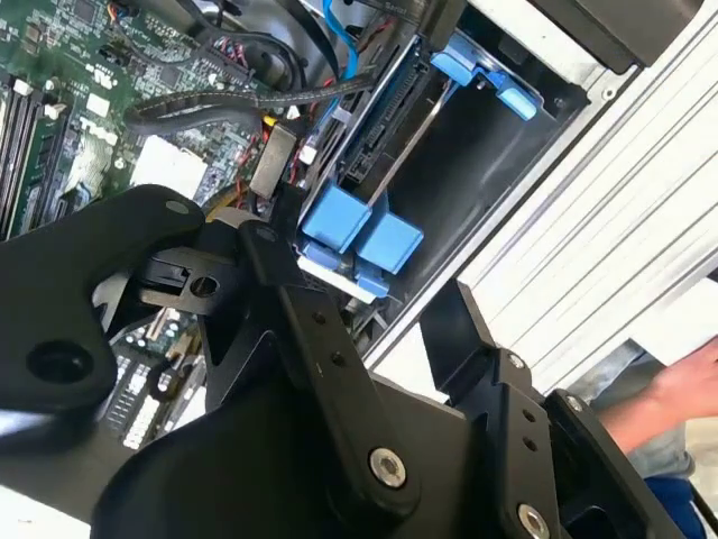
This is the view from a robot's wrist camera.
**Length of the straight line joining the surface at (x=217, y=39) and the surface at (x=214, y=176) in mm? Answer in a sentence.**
Going straight from the surface at (x=217, y=39) to the surface at (x=214, y=176) covers 93 mm.

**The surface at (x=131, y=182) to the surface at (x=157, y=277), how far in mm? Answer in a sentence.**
The distance separating the surface at (x=131, y=182) and the surface at (x=157, y=277) is roughly 274 mm.

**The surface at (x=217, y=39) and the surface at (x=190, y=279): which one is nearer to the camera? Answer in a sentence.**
Weighing the surface at (x=217, y=39) against the surface at (x=190, y=279) for camera distance, the nearer is the surface at (x=190, y=279).

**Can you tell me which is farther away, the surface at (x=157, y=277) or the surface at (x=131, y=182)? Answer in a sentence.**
Of the surface at (x=157, y=277) and the surface at (x=131, y=182), the one farther from the camera is the surface at (x=131, y=182).

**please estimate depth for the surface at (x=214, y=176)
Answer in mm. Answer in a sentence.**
Relative to the camera, the surface at (x=214, y=176) sits at a depth of 331 mm.

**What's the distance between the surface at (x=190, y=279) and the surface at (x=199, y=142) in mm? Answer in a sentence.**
The direct distance between the surface at (x=190, y=279) and the surface at (x=199, y=142) works out to 254 mm.

